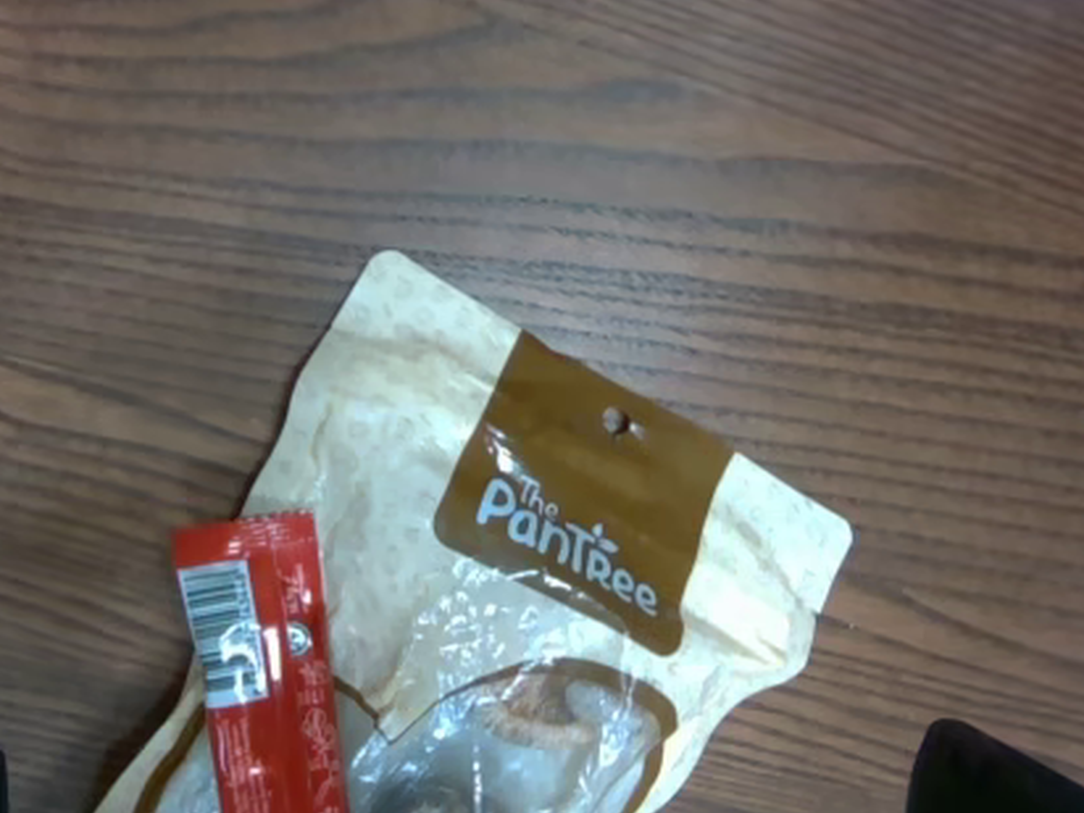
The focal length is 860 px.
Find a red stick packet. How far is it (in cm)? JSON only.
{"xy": [248, 561], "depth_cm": 19.9}
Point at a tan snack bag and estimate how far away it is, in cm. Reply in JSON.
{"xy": [582, 566], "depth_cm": 20.7}
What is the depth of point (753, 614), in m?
0.227
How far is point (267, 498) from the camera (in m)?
0.208
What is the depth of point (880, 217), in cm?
24.3
